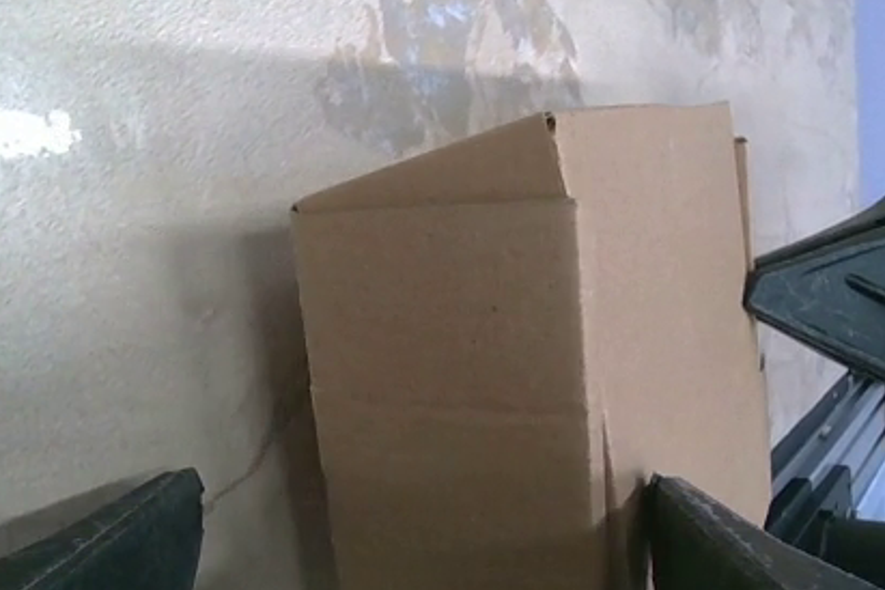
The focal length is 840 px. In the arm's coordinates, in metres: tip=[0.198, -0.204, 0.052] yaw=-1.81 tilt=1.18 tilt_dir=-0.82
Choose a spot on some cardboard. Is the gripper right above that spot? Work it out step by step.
Cardboard: pixel (532, 339)
Where the gripper would land: (421, 494)
Offset right in the image ≈ -0.010 m (as if seen from straight overhead; perspective puts the point's pixel right of the landing spot)
Offset up in the image ≈ 0.026 m
Image right, in the arm's axes = (cos(yaw), sin(yaw)) = (cos(-1.81), sin(-1.81)) = (-0.237, -0.972)
Image up, in the arm's axes = (-sin(yaw), cos(yaw)) = (0.972, -0.237)
Move = offset right * image right + offset up * image up = -0.010 * (-0.237, -0.972) + 0.026 * (0.972, -0.237) = (0.028, 0.004) m
Goal = tip + move = (0.198, -0.204) + (0.028, 0.004) = (0.226, -0.200) m
Length of the move = sqrt(0.028^2 + 0.004^2) = 0.028 m
Lined up (within 0.02 m)? 0.028 >= 0.02, so no
